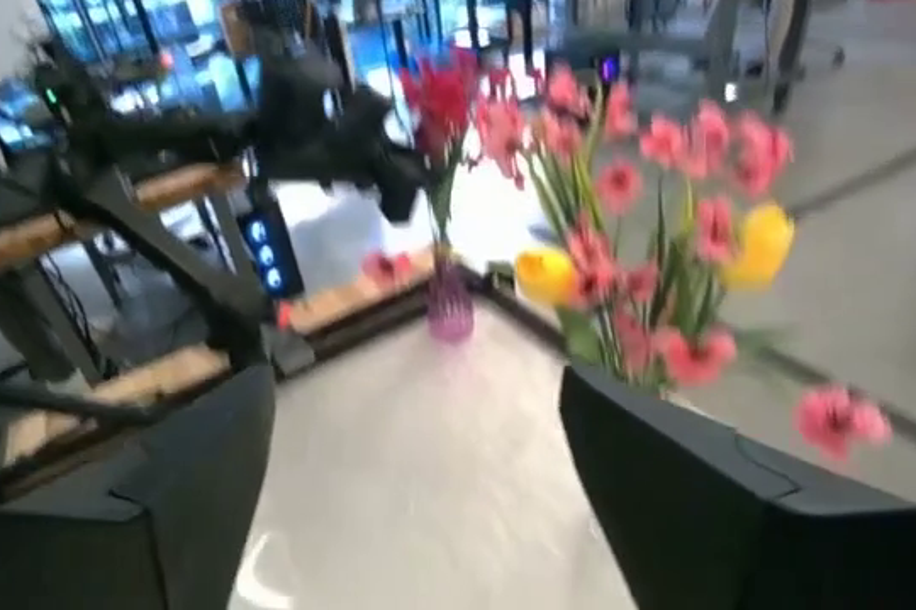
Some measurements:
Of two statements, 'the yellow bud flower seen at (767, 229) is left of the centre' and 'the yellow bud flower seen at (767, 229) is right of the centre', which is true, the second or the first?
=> the second
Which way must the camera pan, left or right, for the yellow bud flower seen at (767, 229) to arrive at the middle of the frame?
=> right
